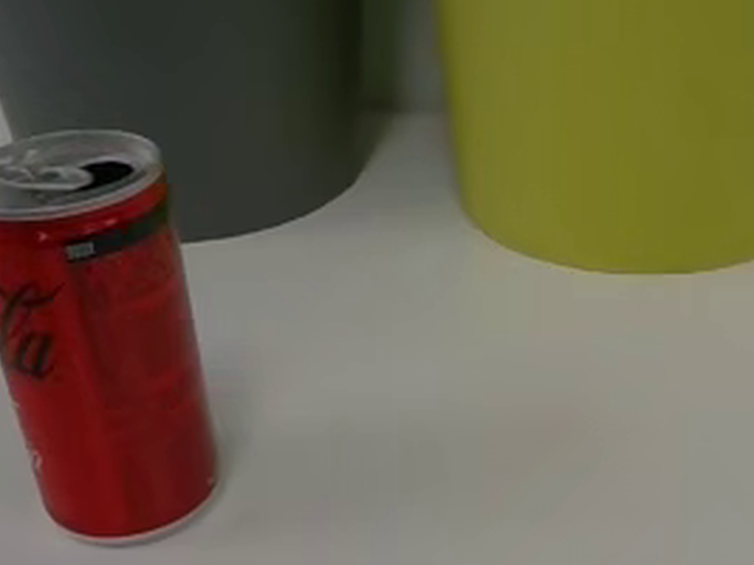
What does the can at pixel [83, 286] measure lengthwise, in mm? 110 millimetres.
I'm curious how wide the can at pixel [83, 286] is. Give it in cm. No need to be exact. 5 centimetres.
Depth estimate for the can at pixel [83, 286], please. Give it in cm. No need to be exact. 26 centimetres.
